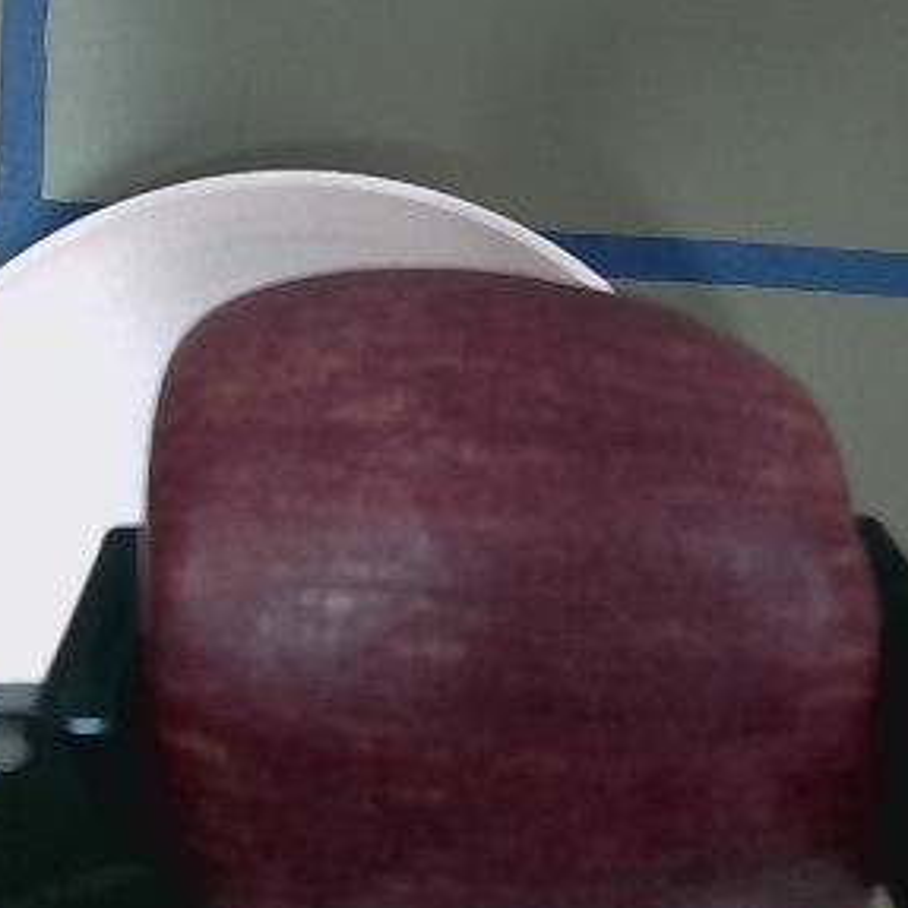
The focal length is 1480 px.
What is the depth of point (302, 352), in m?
0.131
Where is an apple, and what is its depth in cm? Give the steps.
Pixel: (507, 602)
Endpoints: (147, 637), (874, 637)
Span in pixels = 874 − 147 = 727 px
Physical span ≈ 6.1 cm
Depth = focal length × physical span ÷ span in pixels = 1480 × 6.1 ÷ 727 = 12.4 cm
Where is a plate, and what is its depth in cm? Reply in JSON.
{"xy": [1, 454], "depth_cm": 32.4}
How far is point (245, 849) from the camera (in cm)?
11.3
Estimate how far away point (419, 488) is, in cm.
11.8
